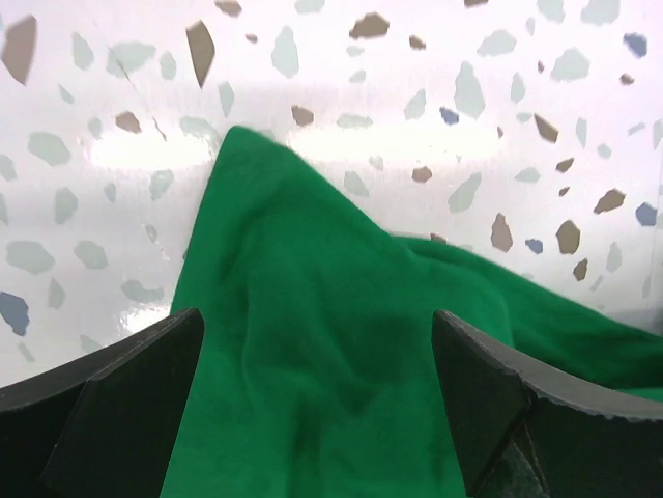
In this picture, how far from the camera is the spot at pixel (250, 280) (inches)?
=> Approximately 7.6 inches.
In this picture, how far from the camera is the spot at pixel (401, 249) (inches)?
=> Approximately 7.9 inches.
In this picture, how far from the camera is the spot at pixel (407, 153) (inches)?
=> Approximately 7.9 inches.
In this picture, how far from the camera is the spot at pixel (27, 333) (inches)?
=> Approximately 7.4 inches.
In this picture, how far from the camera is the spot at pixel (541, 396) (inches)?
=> Approximately 2.9 inches.
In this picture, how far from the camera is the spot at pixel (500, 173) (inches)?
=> Approximately 8.3 inches.
